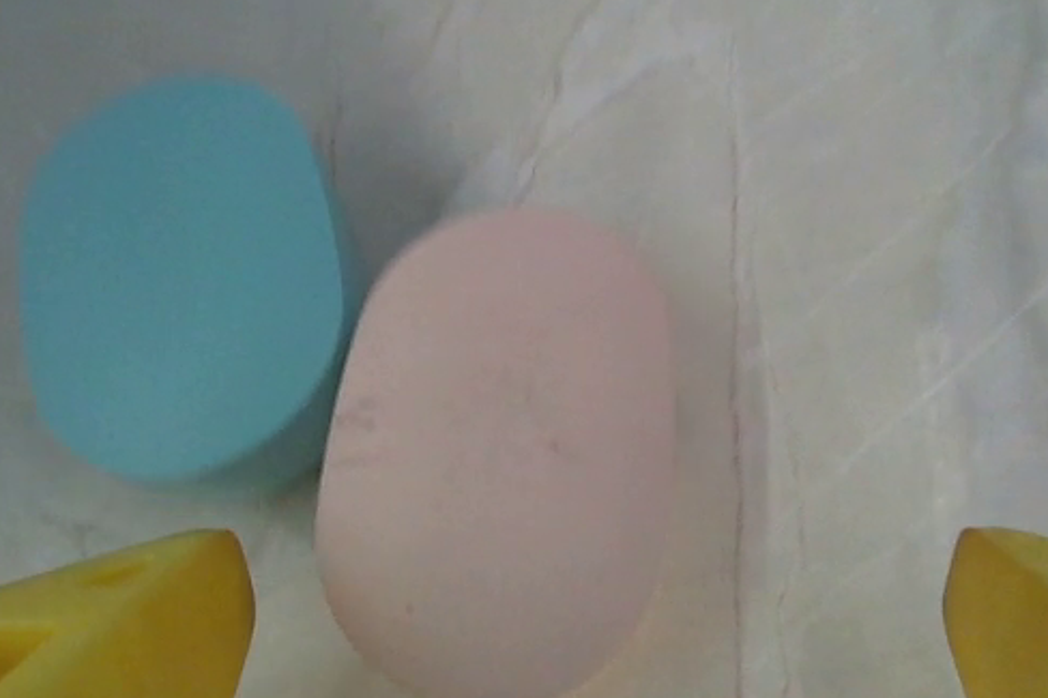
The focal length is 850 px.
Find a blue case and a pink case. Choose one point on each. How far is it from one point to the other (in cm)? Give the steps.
Blue case: pixel (175, 306), depth ≈ 10.5 cm
Pink case: pixel (497, 452), depth ≈ 9.9 cm
Difference in the image plane ≈ 4.4 cm
Depth difference = 10.5 − 9.9 = 0.6 cm
Total distance = √(difference in the image plane² + depth difference²) = √(4.4² + 0.6²) = 4.4 cm
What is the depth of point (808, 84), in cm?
14.8
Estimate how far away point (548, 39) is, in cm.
15.3
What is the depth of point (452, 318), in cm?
10.4
